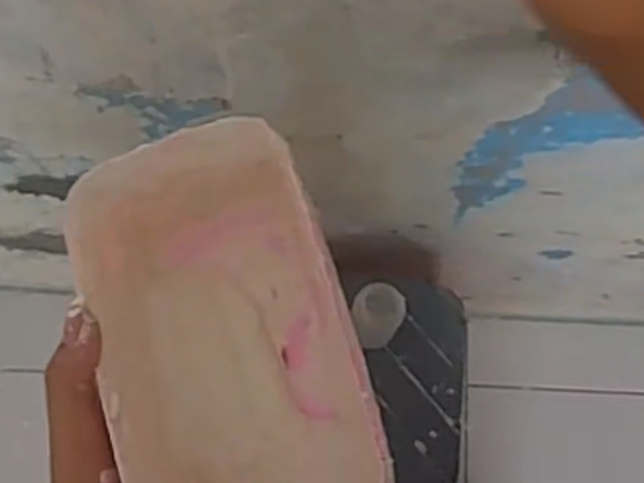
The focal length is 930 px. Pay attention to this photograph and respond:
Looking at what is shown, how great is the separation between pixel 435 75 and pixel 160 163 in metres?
0.346

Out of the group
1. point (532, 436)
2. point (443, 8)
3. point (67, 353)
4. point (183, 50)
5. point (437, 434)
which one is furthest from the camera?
point (532, 436)

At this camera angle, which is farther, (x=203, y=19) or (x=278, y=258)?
(x=203, y=19)

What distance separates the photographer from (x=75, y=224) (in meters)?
0.421

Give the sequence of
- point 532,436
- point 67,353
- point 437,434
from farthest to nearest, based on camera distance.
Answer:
point 532,436, point 437,434, point 67,353

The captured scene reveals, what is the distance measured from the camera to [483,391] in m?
1.543

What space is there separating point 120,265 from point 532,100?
42.9 centimetres

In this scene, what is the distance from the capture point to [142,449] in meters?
0.438

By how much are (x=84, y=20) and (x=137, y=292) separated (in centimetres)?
29.9

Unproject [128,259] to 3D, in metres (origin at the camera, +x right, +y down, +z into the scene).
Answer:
(-0.098, 0.009, 0.473)

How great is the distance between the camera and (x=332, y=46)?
69.2 centimetres

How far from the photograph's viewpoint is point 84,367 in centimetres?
39.5

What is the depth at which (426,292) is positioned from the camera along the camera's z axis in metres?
1.054

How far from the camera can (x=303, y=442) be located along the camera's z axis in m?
0.439

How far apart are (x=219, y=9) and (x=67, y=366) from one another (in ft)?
1.095

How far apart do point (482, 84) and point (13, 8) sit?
14.14 inches

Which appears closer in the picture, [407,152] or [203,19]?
[203,19]

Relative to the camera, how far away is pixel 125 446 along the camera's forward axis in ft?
1.291

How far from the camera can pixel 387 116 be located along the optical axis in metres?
0.808

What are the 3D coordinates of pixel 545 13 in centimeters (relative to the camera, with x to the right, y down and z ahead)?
(9.2, -9.3, 38.8)

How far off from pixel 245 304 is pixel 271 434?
67 mm

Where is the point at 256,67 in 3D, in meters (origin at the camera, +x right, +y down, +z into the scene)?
(-0.051, -0.135, 0.731)

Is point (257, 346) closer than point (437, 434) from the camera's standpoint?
Yes
